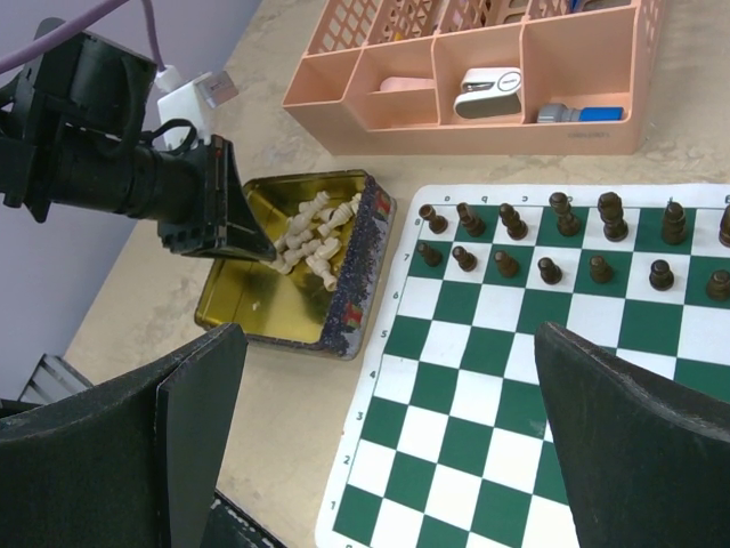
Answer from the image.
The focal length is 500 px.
[INFO] gap fingertips the board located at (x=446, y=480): 10 inches
